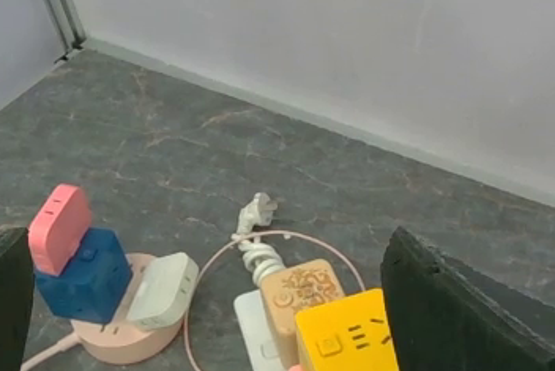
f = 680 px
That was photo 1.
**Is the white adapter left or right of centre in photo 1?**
Left

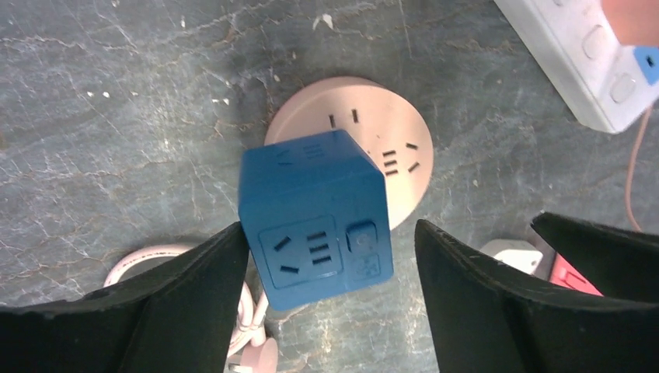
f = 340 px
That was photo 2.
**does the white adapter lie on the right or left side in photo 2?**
Right

